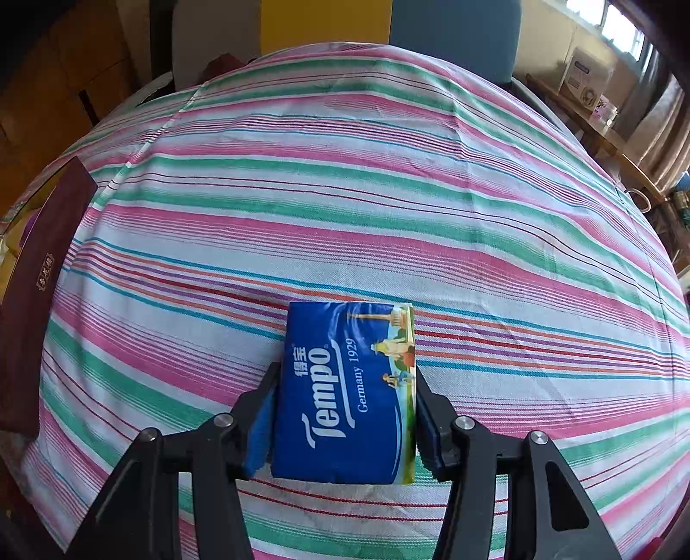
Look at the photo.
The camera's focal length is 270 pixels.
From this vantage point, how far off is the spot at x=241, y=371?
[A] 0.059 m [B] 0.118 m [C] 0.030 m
[B]
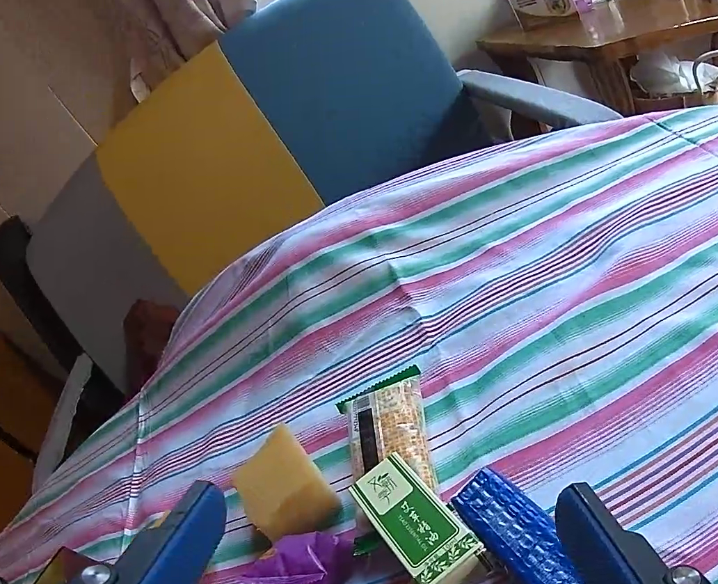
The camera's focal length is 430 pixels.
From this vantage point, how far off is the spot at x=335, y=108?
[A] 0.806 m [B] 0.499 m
[A]
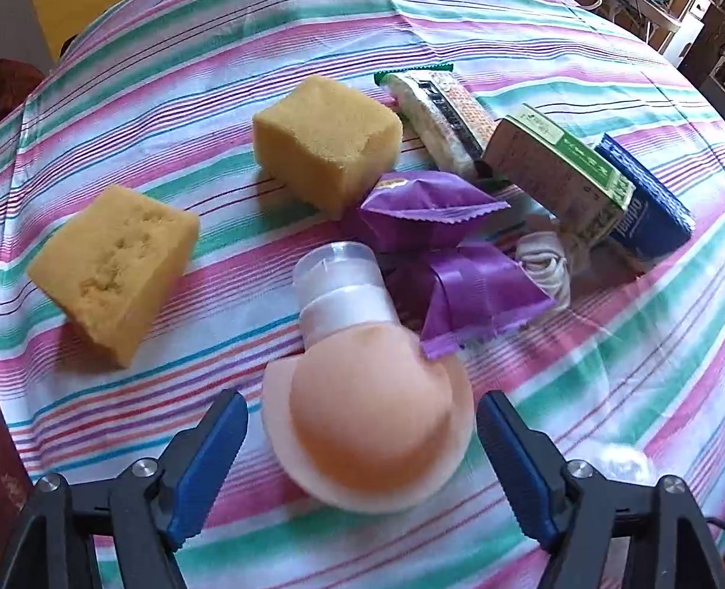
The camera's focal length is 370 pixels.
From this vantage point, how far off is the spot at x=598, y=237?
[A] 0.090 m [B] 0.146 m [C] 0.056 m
[B]
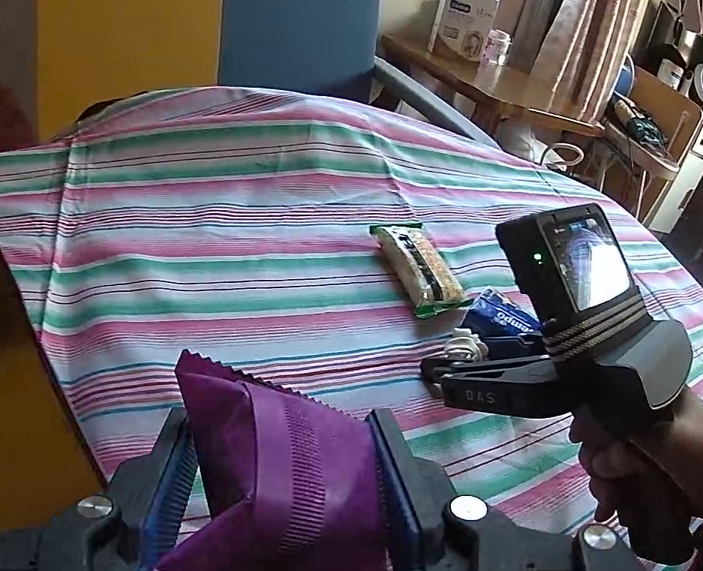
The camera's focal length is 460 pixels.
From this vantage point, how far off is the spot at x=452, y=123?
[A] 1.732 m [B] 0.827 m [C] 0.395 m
[B]
